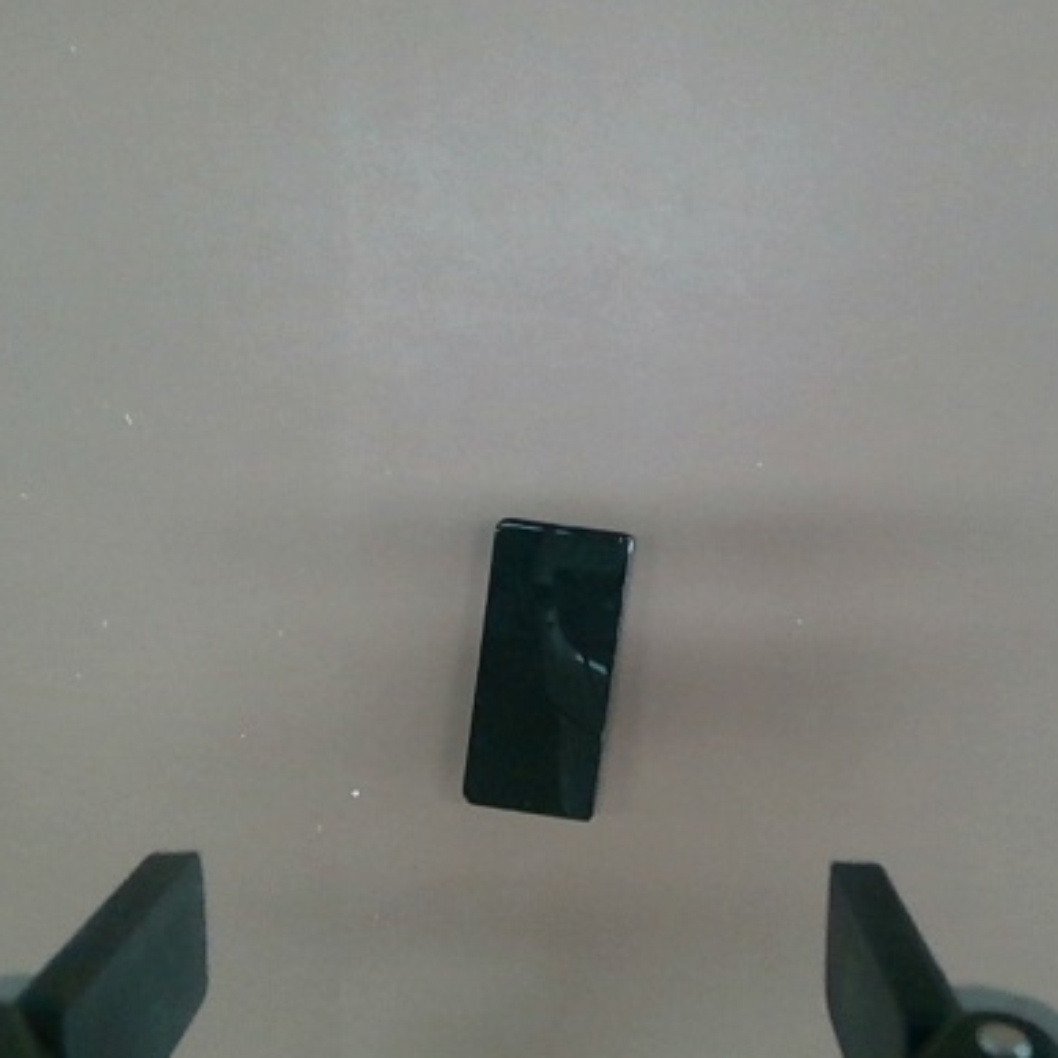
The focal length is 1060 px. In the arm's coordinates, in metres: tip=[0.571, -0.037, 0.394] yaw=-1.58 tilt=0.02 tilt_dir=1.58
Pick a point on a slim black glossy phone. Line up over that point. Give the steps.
Slim black glossy phone: pixel (555, 598)
Going straight down, the gripper lands at: (584, 528)
Error right in the image ≈ -0.016 m
Error up in the image ≈ -0.036 m
Image right, in the arm's axes = (cos(yaw), sin(yaw)) = (cos(-1.58), sin(-1.58)) = (-0.009, -1.000)
Image up, in the arm's axes = (-sin(yaw), cos(yaw)) = (1.000, -0.009)
Move = error right · image right + error up · image up = -0.016 · (-0.009, -1.000) + (-0.036) · (1.000, -0.009) = (-0.036, 0.016) m
Goal = tip + move = (0.571, -0.037) + (-0.036, 0.016) = (0.535, -0.021) m
Distance to move = √((-0.036)² + 0.016²) = 0.039 m
Lined up already (within 0.02 m)? 0.039 ≥ 0.02, so no
